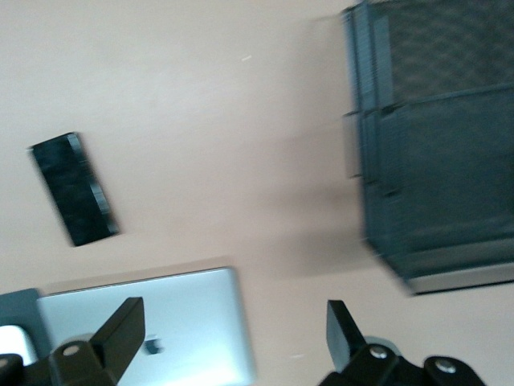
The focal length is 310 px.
how big is the slim phone lengthwise
Answer in m. Tell me briefly.
Answer:
It comes to about 0.158 metres.
How far off is the laptop from whoever took this picture? Answer in m. Tell me briefly.
Answer:
About 0.492 metres.
The basket — depth? Answer in m. Tell me briefly.
Answer:
It's 0.442 metres away.
